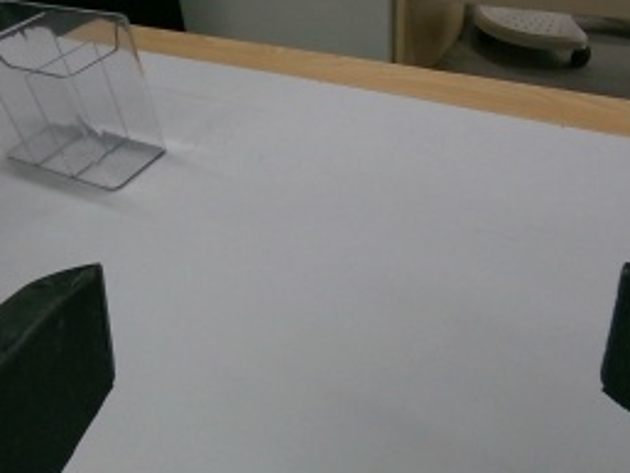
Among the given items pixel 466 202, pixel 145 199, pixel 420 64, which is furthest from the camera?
pixel 420 64

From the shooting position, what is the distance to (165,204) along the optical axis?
1.167ft

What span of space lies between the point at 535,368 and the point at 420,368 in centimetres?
5.1

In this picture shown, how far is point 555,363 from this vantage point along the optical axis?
242 mm

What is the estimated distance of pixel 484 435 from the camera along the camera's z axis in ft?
0.717

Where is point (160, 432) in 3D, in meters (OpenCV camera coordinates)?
(-0.068, 0.086, 0.230)

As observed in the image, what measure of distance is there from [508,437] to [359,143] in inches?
9.27

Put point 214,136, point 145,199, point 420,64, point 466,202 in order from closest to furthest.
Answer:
point 466,202 → point 145,199 → point 214,136 → point 420,64

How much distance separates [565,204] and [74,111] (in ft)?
1.006

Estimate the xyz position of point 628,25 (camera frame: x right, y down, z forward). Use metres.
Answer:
(1.082, -0.726, 1.858)

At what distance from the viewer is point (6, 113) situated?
370mm

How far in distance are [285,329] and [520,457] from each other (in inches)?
4.74

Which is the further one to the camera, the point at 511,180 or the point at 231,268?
the point at 511,180

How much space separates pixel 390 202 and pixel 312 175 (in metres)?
0.061

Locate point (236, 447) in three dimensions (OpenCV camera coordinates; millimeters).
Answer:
(-33, 90, 223)

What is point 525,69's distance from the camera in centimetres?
169.7

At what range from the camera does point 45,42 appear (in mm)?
379

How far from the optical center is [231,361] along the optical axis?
10.08 inches

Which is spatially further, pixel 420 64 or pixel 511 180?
pixel 420 64

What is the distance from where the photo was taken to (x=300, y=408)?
0.769 ft

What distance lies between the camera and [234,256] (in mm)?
312

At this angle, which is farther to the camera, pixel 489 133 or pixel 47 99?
pixel 489 133

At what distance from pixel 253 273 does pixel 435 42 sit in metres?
1.602
